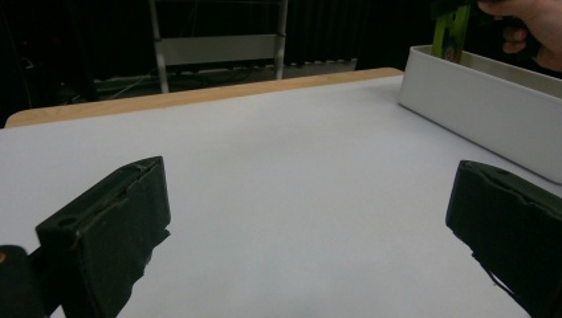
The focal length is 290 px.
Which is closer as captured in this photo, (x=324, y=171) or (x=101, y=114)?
(x=324, y=171)

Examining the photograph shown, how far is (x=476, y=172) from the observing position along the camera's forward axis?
0.262ft

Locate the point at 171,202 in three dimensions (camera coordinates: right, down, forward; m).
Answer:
(-0.104, 0.040, 0.273)

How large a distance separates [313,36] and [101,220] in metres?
2.707

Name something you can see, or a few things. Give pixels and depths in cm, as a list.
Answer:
- green phone case (452, 35): 43.2 cm
- white bin (479, 109): 39.6 cm

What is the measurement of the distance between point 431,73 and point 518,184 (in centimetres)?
42.6

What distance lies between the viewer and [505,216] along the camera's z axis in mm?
72

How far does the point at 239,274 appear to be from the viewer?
0.716 feet

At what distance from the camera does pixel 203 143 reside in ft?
1.175

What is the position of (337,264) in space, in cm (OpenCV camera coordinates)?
(4.6, 8.5, 23.3)

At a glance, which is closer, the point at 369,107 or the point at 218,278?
the point at 218,278

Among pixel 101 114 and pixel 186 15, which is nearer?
pixel 101 114

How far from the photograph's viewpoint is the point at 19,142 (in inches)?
12.86

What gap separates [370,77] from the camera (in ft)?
2.142

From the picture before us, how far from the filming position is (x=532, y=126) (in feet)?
1.153

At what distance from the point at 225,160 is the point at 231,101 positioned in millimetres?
164

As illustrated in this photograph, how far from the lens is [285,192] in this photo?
29.8cm

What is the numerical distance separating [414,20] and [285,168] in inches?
49.42
